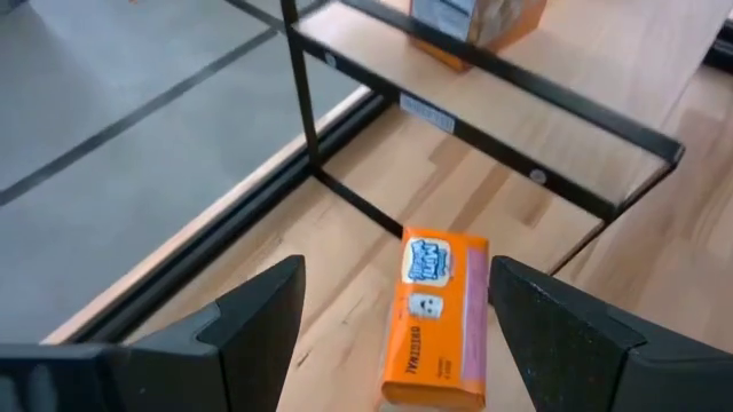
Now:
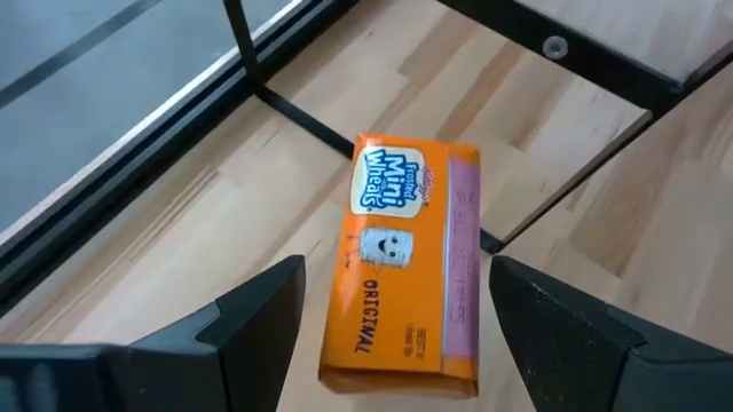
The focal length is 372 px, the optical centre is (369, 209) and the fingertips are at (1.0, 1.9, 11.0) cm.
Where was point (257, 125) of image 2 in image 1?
[315, 200]
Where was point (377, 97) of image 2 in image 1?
[411, 180]
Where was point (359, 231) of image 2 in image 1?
[407, 295]
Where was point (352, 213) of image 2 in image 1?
[402, 282]
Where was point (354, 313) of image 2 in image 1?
[405, 347]
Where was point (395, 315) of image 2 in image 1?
[431, 350]
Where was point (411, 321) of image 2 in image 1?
[442, 354]
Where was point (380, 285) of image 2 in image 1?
[422, 330]
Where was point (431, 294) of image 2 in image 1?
[454, 337]
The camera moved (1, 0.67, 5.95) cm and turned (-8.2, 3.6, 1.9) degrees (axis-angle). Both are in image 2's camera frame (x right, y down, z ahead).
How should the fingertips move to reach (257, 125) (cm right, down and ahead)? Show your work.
Match in image 1: (315, 200)
Lens distortion: small
Without the rotation = (315, 200) rotated by (8.2, -3.6, -1.9) degrees = (289, 148)
Parallax in x = 289 - 257 = 32 px
Pixels from centre = 289 - 369 = -80 px
Depth = (focal length * move right - pixels from centre * move ahead) / parallax = (372 * 1 - (-80) * 5.95) / 32 = (372 - (-476)) / 32 = 848 / 32 = 26.5 cm
Right of the camera = (x - centre x) * depth / focal length = (257 - 369) * 26.5 / 372 = -8.0 cm
Down from the camera = (y - centre y) * depth / focal length = (125 - 209) * 26.5 / 372 = -6.0 cm
From the fingertips = (right, down, depth) - fingertips = (-8.0, -6.0, 26.5) - (1.0, 1.9, 11.0) = (-9.0, -7.9, 15.5) cm
Between the fingers? no
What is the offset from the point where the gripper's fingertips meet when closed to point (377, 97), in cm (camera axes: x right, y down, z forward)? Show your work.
Match in image 1: (411, 180)
Lens distortion: small
Without the rotation = (411, 180) rotated by (8.2, -3.6, -1.9) degrees = (386, 125)
Parallax in y = 125 - 97 = 28 px
Pixels from centre = 125 - 209 = -84 px
Depth = (focal length * move down - pixels from centre * move ahead) / parallax = (372 * 0.67 - (-84) * 5.95) / 28 = (249.24 - (-499.8)) / 28 = 749.04 / 28 = 26.8 cm
Right of the camera = (x - centre x) * depth / focal length = (377 - 369) * 26.8 / 372 = 0.6 cm
Down from the camera = (y - centre y) * depth / focal length = (97 - 209) * 26.8 / 372 = -8.1 cm
From the fingertips = (right, down, depth) - fingertips = (0.6, -8.1, 26.8) - (1.0, 1.9, 11.0) = (-0.4, -10.0, 15.8) cm
Between the fingers? no
